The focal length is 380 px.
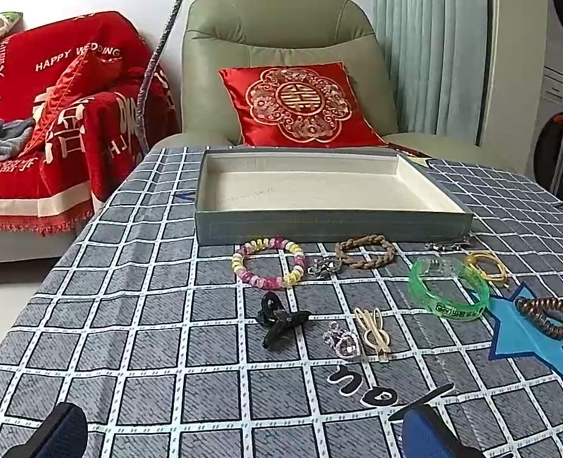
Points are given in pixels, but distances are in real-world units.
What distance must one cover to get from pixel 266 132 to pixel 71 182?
0.552 m

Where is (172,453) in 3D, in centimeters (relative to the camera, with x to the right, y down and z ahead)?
(-5.5, 11.4, 16.3)

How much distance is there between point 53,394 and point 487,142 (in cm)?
140.8

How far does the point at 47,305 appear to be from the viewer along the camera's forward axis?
0.858 feet

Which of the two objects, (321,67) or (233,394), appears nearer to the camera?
(233,394)

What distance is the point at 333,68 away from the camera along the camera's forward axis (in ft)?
4.011

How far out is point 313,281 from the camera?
306 mm

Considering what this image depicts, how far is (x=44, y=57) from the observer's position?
4.278ft

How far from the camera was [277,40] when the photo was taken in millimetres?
1258

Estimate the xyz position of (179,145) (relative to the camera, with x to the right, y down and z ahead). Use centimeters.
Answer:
(-24.0, -20.7, 86.8)

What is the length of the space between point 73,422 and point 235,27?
138.3 centimetres

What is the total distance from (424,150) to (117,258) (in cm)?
93.3

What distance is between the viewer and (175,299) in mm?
278

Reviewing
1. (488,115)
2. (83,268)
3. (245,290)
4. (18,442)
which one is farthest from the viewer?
(488,115)

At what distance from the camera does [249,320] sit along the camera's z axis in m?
0.260

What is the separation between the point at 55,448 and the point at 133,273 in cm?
24.9

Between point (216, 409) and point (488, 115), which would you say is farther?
point (488, 115)

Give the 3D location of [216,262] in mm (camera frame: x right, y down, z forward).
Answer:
(-57, 29, 324)

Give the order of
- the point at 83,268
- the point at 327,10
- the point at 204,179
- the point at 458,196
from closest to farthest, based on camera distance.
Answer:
the point at 83,268 → the point at 204,179 → the point at 458,196 → the point at 327,10

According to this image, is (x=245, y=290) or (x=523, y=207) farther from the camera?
(x=523, y=207)

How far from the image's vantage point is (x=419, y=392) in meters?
0.207

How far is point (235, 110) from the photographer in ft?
3.680

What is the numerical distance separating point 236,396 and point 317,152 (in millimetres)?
405
